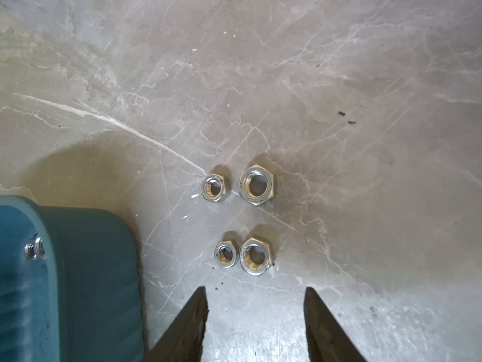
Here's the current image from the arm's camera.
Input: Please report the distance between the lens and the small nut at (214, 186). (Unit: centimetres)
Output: 15.8 cm
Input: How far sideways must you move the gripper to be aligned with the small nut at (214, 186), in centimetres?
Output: 2.8 cm left
